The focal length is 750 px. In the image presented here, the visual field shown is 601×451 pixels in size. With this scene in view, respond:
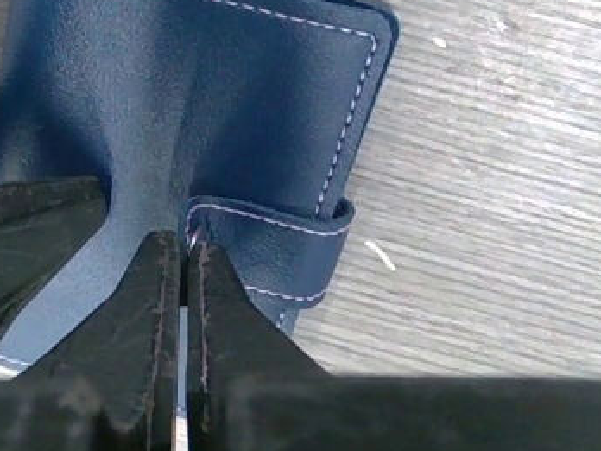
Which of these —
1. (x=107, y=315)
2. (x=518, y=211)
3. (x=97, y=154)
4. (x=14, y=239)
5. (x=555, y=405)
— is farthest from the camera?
(x=518, y=211)

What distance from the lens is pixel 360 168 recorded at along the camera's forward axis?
0.550 ft

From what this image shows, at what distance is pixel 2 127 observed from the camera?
149 mm

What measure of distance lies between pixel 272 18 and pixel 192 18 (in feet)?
0.048

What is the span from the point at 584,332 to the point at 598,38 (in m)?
0.070

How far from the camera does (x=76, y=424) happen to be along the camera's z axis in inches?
1.44

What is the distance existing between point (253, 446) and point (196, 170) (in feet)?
0.385

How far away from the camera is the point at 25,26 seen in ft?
0.451

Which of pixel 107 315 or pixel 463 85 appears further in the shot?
pixel 463 85

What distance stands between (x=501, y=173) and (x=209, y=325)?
92 mm

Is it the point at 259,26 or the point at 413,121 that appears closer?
the point at 259,26

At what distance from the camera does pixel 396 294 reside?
0.601ft

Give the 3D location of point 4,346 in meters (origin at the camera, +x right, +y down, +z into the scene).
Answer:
(-0.072, 0.029, 0.176)

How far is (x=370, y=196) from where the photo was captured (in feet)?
0.560

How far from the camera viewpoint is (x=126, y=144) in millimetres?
146

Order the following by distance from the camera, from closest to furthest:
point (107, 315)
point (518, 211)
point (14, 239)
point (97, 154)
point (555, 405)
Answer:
point (555, 405)
point (107, 315)
point (14, 239)
point (97, 154)
point (518, 211)

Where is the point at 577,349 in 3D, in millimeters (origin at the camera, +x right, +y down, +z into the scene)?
(64, 29, 189)

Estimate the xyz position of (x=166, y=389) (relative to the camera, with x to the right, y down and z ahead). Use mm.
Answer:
(-14, 17, 78)

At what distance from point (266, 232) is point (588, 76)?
7.1 cm

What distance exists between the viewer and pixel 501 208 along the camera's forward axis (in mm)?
171

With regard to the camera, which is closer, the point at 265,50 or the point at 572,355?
the point at 265,50

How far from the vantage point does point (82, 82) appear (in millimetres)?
140

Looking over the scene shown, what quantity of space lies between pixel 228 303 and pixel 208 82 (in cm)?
5.1
